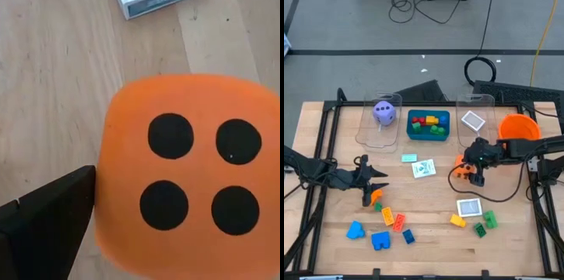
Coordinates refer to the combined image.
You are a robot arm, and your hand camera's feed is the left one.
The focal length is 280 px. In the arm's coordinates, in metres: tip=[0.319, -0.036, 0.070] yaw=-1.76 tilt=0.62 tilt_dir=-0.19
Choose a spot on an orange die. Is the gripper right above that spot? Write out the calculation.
Orange die: pixel (197, 174)
Going straight down, the gripper lands at: (197, 174)
Gap right in the image ≈ -0.001 m
Gap up in the image ≈ 0.000 m
Image right, in the arm's axes = (cos(yaw), sin(yaw)) = (cos(-1.76), sin(-1.76)) = (-0.188, -0.982)
Image up, in the arm's axes = (-sin(yaw), cos(yaw)) = (0.982, -0.188)
Move = gap right * image right + gap up * image up = -0.001 * (-0.188, -0.982) + 0.000 * (0.982, -0.188) = (0.000, 0.001) m
New position = tip + move = (0.319, -0.036) + (0.000, 0.001) = (0.319, -0.035) m
Distance to move = sqrt(0.000^2 + 0.001^2) = 0.001 m
Lined up (within 0.02 m)? 0.001 < 0.02, so yes
